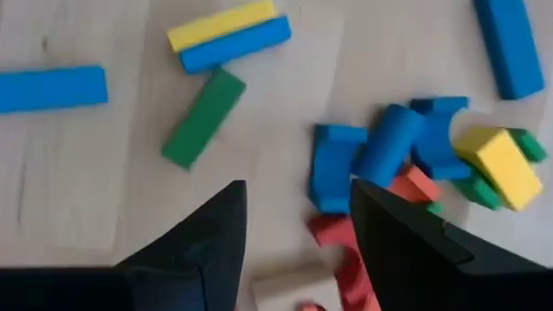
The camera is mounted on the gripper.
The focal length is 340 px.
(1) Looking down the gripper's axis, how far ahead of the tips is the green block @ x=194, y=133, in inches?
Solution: Close to 5.0 in.
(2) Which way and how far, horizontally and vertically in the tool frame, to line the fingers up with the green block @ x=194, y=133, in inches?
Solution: It's 2.3 in left and 0.9 in down.
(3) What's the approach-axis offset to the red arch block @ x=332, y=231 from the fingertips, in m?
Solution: Around 0.110 m forward.
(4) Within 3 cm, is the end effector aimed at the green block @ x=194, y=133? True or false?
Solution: False
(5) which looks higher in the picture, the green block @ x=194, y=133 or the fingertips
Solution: The green block @ x=194, y=133 is higher in the picture.
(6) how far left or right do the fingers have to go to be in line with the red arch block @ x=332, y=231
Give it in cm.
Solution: Best guess: 3.9 cm right.
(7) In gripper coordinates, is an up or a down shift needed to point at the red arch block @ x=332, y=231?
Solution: Shift down.
